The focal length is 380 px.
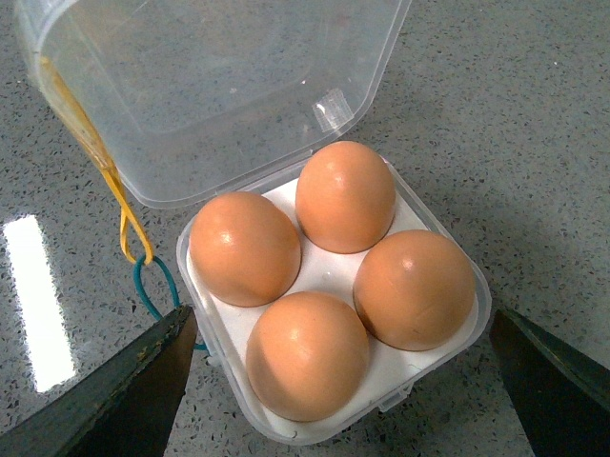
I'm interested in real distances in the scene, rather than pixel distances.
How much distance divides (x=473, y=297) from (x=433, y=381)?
0.051 m

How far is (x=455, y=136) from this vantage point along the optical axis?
0.220 m

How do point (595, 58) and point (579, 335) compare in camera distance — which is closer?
point (579, 335)

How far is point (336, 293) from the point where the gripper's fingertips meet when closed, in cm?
4.6

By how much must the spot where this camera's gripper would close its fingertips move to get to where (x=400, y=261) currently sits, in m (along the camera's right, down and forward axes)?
(0.023, -0.013, 0.022)

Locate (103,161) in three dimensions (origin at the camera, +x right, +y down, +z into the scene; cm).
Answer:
(-5.6, -2.0, 10.5)

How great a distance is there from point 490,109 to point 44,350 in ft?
0.884

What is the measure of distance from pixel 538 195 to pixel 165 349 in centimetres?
19.6

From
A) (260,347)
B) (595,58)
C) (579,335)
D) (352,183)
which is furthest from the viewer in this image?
(595,58)

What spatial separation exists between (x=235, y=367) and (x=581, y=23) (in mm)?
325

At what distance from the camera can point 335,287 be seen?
0.147 metres

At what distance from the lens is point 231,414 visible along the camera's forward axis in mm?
152

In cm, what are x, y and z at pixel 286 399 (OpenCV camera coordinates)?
(-0.6, 4.9, 11.1)

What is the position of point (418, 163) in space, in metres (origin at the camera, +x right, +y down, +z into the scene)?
(0.063, -0.039, 0.212)

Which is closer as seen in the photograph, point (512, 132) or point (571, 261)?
point (571, 261)

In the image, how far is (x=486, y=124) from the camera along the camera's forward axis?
8.81 inches

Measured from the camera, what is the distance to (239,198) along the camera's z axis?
0.436 feet

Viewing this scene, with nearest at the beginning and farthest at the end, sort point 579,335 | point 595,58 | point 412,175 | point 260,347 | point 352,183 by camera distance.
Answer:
point 260,347 < point 352,183 < point 579,335 < point 412,175 < point 595,58

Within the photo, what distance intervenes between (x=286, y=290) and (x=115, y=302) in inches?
3.45

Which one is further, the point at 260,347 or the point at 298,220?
the point at 298,220

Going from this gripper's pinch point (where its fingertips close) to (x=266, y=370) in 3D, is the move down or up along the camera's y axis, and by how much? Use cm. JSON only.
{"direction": "down", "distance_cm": 1.9}

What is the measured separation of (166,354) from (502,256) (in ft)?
0.523

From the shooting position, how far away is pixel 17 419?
6.04 inches

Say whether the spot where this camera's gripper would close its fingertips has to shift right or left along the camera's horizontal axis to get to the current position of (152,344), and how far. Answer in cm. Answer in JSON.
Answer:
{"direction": "left", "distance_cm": 4.1}

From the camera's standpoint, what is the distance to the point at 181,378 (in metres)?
0.091

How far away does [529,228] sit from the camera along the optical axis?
0.614 ft

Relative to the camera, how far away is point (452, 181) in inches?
8.04
